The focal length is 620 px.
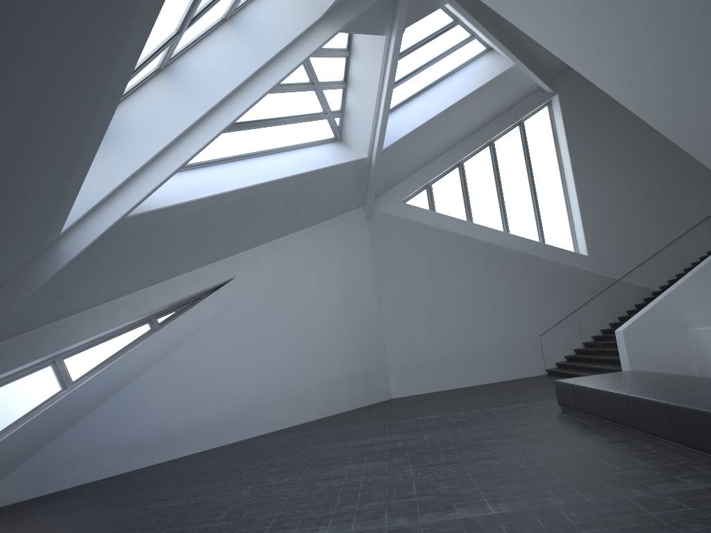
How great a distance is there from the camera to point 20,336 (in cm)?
1032

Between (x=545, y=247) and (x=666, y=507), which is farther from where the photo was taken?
(x=545, y=247)

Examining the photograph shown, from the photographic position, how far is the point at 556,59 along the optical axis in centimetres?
2095

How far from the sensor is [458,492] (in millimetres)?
6455

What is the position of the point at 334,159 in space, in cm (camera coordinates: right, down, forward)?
(-57, -288, 1652)

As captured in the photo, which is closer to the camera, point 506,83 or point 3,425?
point 3,425

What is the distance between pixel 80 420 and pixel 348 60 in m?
10.6

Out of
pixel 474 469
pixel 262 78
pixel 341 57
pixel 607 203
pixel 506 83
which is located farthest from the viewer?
pixel 607 203

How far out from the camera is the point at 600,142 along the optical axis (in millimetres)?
21880

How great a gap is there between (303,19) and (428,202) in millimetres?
9864

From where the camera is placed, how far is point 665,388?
813 cm

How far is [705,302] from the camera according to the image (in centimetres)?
1434

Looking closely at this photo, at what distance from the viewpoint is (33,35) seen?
2.88 meters

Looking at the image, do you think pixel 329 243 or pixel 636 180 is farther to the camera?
pixel 636 180

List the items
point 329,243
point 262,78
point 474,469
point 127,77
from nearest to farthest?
point 127,77 → point 474,469 → point 262,78 → point 329,243

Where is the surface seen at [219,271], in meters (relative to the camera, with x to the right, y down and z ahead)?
(-3.10, 0.12, 14.05)

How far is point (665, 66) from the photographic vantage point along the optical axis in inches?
461

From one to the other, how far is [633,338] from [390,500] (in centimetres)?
897

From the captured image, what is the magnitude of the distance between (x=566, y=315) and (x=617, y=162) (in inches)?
235

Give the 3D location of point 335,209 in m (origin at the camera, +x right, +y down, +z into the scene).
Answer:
(-0.59, -1.63, 17.77)

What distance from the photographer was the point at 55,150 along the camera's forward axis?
4.98 metres

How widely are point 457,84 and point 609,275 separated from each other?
329 inches

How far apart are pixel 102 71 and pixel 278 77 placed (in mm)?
7751
